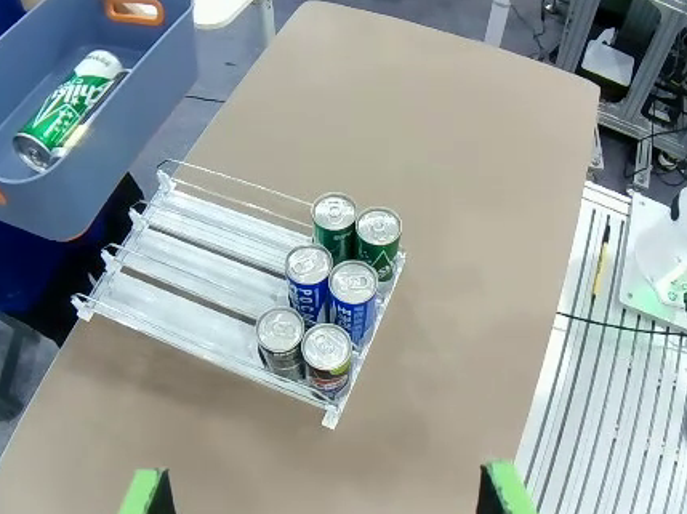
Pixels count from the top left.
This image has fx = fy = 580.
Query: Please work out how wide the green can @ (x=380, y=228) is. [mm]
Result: That'd be about 44 millimeters.
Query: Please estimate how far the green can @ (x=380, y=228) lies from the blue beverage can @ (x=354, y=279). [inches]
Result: ~2.8 inches
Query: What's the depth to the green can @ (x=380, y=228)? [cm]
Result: 63.1 centimeters or so.
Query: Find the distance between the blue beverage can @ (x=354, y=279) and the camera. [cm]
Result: Around 60.1 centimeters.
